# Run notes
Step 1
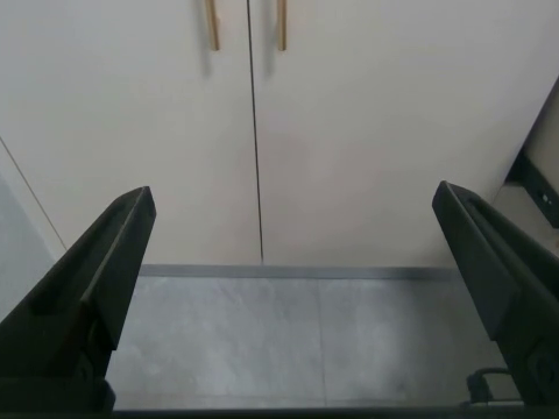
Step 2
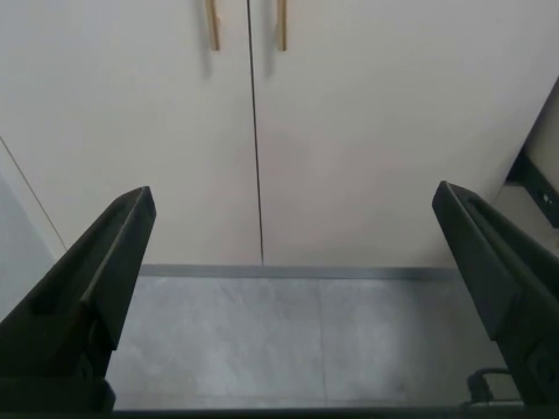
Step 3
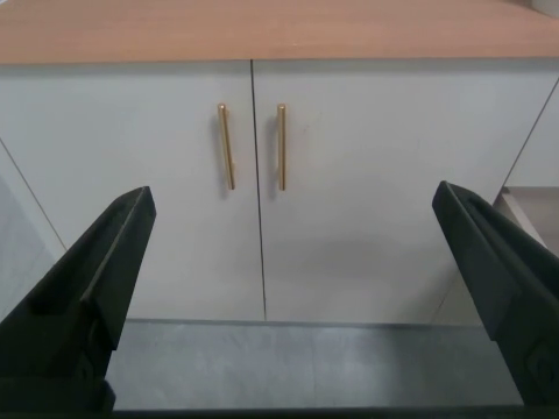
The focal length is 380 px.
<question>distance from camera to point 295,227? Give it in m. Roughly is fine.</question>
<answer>0.69</answer>
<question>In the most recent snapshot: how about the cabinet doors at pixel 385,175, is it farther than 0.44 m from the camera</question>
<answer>Yes</answer>
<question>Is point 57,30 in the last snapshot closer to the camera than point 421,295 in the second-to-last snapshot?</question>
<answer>Yes</answer>
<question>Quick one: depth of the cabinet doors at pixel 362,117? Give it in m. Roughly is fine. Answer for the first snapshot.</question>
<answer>0.53</answer>
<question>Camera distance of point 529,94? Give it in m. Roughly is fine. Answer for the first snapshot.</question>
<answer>0.51</answer>
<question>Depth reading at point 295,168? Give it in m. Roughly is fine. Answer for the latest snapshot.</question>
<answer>0.59</answer>
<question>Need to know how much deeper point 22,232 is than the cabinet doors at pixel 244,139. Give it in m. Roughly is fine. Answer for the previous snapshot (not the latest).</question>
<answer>0.09</answer>
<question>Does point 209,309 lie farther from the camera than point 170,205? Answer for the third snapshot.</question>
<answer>Yes</answer>
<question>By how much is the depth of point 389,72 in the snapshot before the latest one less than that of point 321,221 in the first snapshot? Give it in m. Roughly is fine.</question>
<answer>0.19</answer>
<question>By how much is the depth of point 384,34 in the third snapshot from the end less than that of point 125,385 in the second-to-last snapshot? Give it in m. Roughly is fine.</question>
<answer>0.23</answer>
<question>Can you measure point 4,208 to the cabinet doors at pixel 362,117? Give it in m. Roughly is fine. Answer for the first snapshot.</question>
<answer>0.60</answer>
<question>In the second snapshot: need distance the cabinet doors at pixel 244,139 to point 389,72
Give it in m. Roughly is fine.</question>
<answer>0.22</answer>
